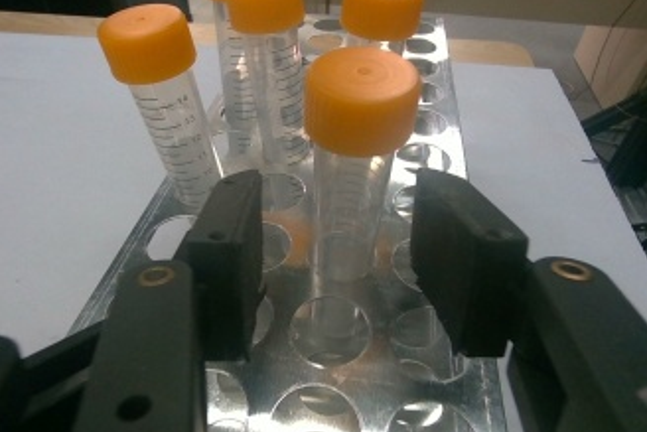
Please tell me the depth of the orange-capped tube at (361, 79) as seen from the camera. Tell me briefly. 0.068 metres.
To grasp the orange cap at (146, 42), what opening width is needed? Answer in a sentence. It's about 0.019 metres across.
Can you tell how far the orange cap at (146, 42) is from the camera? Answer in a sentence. The orange cap at (146, 42) sits about 0.095 metres away.
